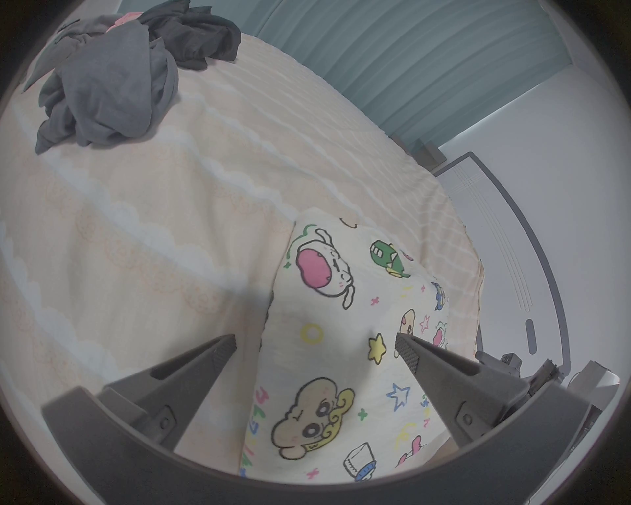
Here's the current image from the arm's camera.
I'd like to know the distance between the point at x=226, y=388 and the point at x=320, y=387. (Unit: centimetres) 5.0 centimeters
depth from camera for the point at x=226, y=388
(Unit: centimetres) 6.9 centimeters
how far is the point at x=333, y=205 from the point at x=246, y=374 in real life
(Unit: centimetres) 18.1 centimeters
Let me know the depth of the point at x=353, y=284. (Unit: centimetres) 10.9 centimeters
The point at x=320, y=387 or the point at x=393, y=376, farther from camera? the point at x=393, y=376
